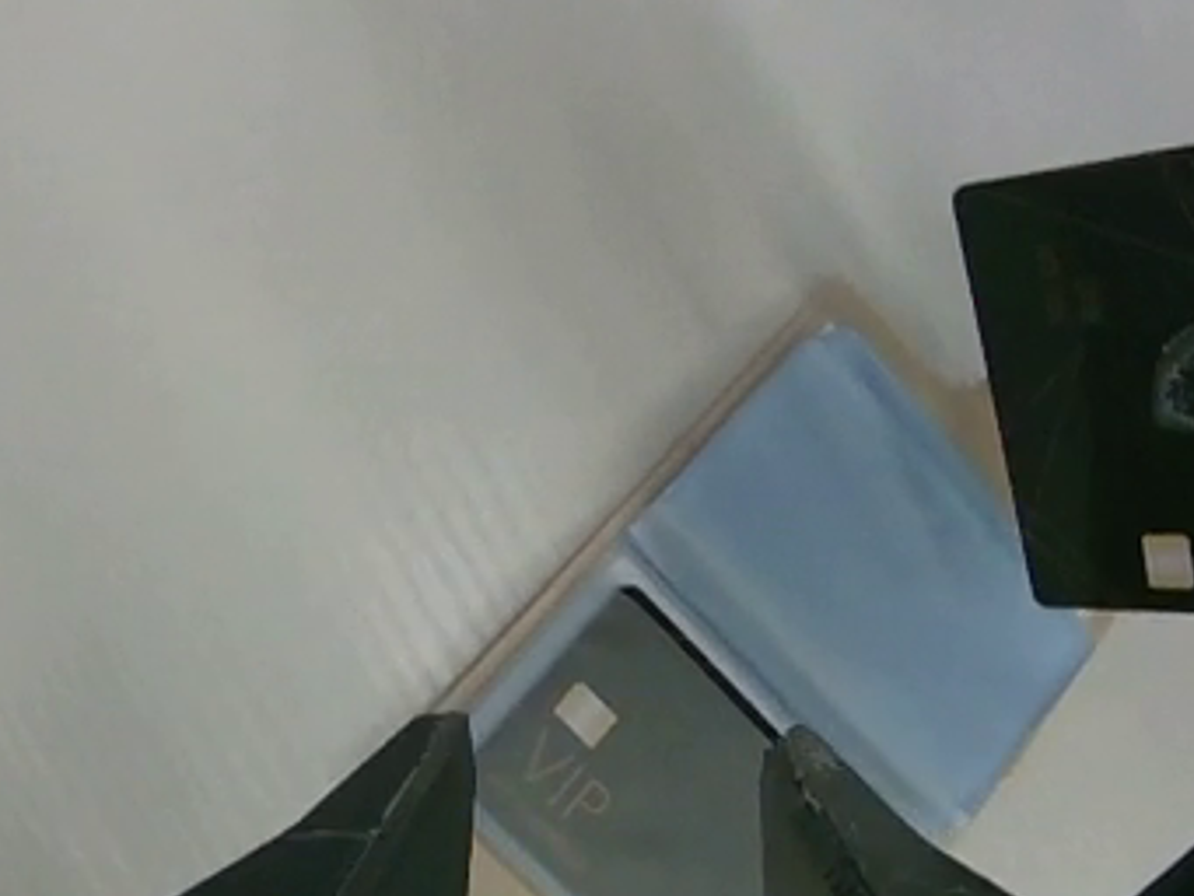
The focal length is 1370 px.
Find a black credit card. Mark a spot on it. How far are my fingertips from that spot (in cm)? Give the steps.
Where the fingertips would meet: at (607, 763), depth ≈ 14.9 cm
Black credit card: at (1097, 260), depth ≈ 23.2 cm
Ahead = object depth − fingertip depth = 23.2 − 14.9 = 8.3 cm
Right of the fingertips ≈ 8.4 cm
Down from the fingertips ≈ -7.5 cm
Distance = √(ahead² + right² + down²) = √(8.3² + 8.4² + (-7.5)²) = 14.0 cm
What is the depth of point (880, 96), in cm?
32.0
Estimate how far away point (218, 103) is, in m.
0.263
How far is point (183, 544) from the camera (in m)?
0.249
